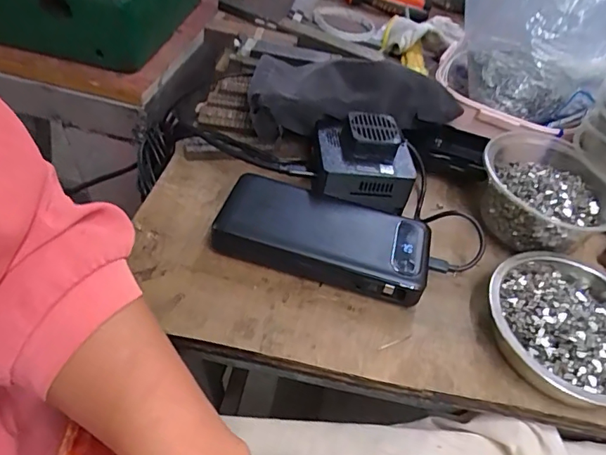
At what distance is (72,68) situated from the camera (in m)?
0.571

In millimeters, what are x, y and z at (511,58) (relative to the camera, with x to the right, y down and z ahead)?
(207, -167, 489)

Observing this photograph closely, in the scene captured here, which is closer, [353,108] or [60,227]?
[60,227]

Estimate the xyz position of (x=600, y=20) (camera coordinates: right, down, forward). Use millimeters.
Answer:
(263, -184, 434)

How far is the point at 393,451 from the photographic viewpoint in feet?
1.008

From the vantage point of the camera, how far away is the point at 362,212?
0.387 meters

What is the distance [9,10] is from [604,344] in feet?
2.178

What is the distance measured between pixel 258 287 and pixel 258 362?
5.4 centimetres

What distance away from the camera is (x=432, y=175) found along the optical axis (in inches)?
18.49

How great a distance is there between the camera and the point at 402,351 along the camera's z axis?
0.328 metres

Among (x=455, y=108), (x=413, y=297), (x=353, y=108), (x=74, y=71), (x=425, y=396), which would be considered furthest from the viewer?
(x=74, y=71)

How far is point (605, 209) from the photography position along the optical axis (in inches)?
15.70

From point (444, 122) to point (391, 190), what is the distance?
123 mm

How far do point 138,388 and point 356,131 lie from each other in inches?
10.32

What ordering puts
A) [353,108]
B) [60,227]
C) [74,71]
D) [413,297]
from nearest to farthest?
[60,227]
[413,297]
[353,108]
[74,71]

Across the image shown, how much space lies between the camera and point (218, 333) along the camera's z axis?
0.319m

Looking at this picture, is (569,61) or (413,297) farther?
(569,61)

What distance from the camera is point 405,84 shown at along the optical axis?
0.454 meters

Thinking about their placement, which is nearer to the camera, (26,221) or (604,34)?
(26,221)

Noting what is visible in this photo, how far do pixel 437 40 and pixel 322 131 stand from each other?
0.285 m

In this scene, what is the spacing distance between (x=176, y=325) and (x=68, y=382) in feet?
0.261

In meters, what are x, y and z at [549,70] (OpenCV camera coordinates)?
(0.243, -0.155, 0.484)

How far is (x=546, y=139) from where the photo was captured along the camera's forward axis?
0.436 meters
